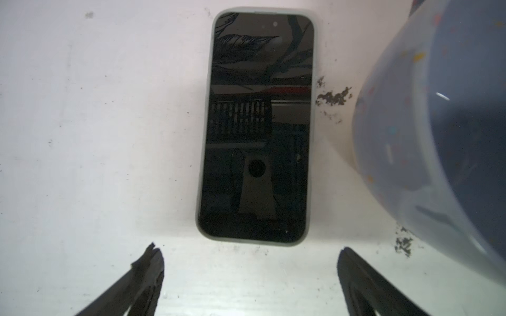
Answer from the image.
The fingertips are 0.031 metres off the table.
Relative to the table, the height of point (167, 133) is 0.000 metres.
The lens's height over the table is 0.129 metres.
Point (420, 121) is 0.074 metres above the table.
